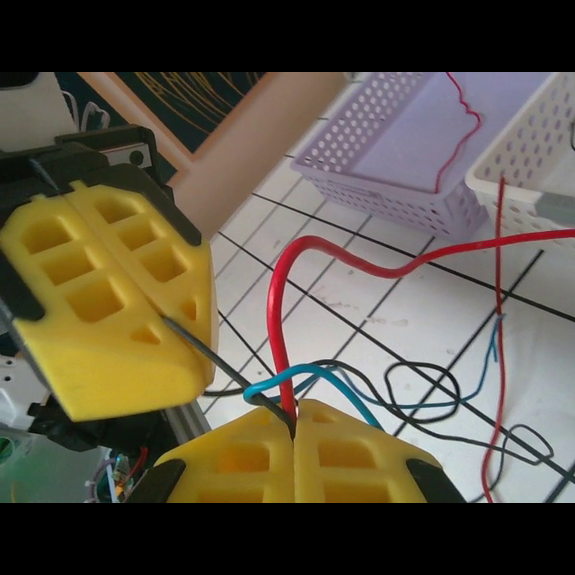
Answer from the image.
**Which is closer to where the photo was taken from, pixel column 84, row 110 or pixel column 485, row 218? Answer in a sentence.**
Pixel column 485, row 218 is the nearer one.

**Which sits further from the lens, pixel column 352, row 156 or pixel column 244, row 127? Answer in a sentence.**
That would be pixel column 244, row 127.

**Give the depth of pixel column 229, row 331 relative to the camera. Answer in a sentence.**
The depth is 19.7 inches.

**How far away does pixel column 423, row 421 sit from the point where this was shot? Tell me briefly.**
Roughly 11.3 inches.

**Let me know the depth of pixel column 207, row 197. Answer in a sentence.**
I'd estimate 28.5 inches.

